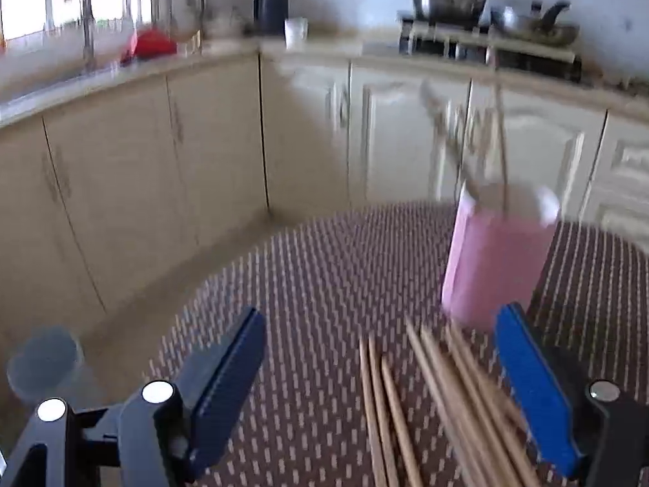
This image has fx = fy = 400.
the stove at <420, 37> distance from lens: 140 cm.
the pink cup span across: 8 cm.
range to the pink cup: 32 cm.
